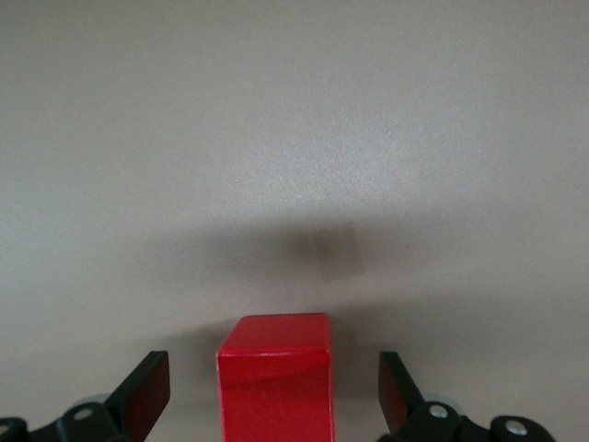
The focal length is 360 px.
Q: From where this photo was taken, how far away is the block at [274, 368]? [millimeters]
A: I'd say 152 millimeters.
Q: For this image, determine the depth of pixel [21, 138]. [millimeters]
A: Approximately 198 millimeters.
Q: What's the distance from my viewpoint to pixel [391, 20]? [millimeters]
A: Around 184 millimeters.
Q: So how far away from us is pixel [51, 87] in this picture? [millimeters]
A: Maybe 196 millimeters.
